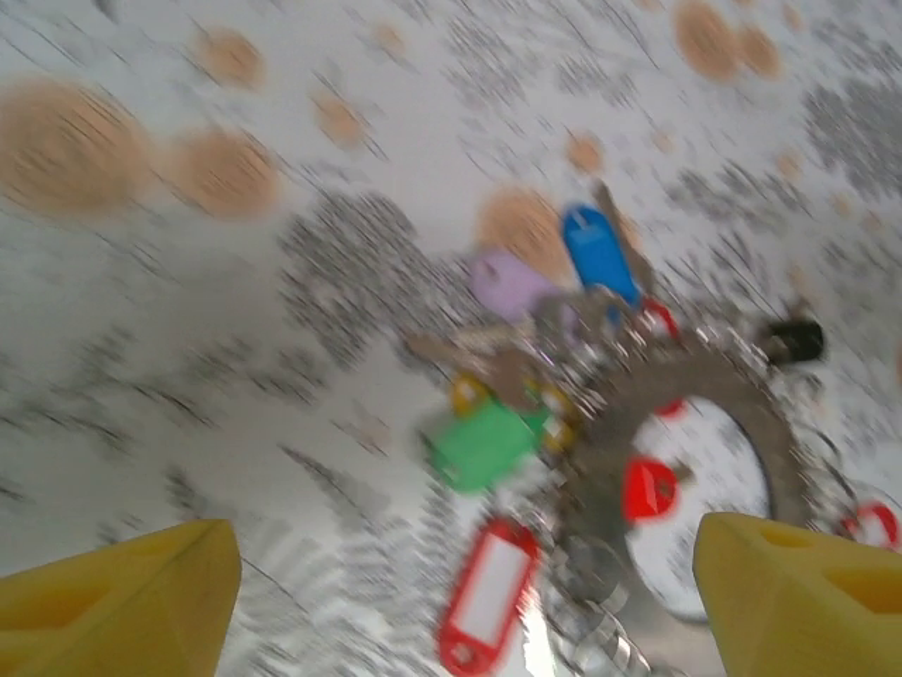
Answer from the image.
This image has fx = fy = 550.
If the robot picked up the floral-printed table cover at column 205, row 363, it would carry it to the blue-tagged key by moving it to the right in the frame.
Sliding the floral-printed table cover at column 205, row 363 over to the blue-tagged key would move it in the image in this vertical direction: up.
